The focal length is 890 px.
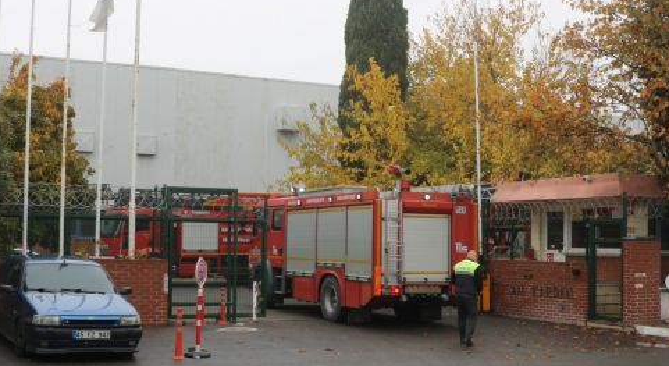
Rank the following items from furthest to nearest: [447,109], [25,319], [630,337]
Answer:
1. [447,109]
2. [630,337]
3. [25,319]

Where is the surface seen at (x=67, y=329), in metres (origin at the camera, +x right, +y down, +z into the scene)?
(-3.86, 2.11, 12.87)

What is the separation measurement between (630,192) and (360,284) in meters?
6.78

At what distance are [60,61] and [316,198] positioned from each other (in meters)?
22.9

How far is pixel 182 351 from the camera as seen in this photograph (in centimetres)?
1441

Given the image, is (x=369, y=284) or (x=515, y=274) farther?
(x=515, y=274)

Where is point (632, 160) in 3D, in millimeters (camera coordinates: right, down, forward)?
(6923, -518, 20508)

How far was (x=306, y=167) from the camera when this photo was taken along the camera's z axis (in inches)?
1238

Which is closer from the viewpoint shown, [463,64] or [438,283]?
[438,283]

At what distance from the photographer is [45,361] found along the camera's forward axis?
13.2 metres

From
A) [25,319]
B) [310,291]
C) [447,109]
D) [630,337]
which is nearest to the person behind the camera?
[25,319]

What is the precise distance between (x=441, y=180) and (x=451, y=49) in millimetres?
5652

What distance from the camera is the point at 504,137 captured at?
28.5m

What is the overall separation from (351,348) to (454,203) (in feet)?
16.1

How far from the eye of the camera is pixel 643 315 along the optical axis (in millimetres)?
18813

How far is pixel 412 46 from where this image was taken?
36404 mm

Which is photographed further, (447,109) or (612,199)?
(447,109)

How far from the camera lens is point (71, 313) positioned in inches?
511

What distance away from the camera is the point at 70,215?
63.6 feet

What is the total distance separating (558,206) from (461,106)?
779 centimetres

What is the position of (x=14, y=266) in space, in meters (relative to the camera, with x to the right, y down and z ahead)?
(-5.37, 1.40, 14.99)

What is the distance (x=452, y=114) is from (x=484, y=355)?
1597 centimetres

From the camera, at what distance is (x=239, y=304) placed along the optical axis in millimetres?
23413
